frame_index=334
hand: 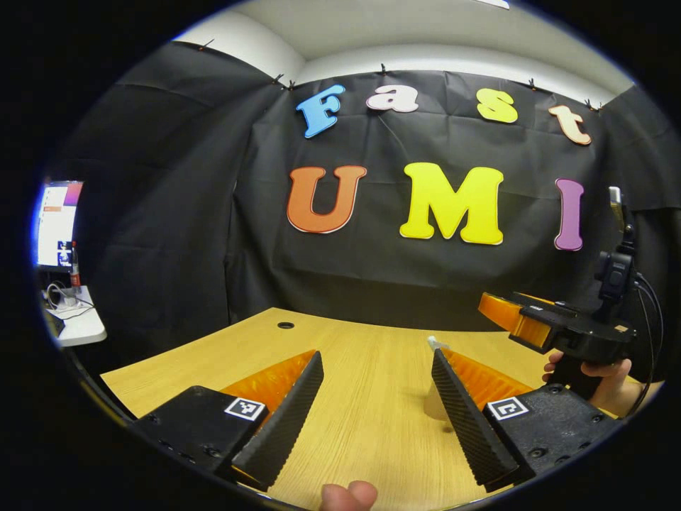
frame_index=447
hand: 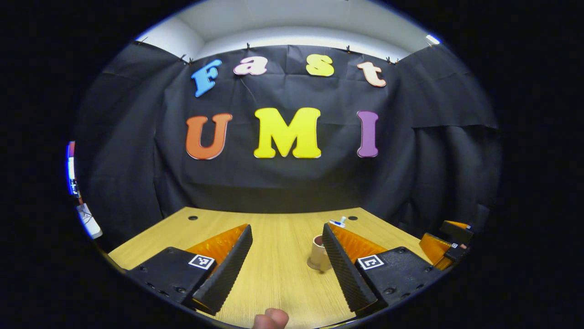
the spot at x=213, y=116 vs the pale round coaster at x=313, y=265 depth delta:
0.202 meters.
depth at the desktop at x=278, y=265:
0.285 meters.
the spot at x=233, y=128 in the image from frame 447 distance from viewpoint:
0.490 meters.
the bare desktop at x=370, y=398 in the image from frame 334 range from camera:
0.317 meters.
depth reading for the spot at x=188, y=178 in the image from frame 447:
0.490 meters.
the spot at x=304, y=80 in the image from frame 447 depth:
0.484 meters.
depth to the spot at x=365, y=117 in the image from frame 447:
0.528 meters.
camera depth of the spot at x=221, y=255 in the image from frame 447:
0.076 meters.
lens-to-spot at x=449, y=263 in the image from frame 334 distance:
0.655 meters.
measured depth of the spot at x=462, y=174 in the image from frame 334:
0.644 meters.
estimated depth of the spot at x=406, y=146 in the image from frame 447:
0.513 meters.
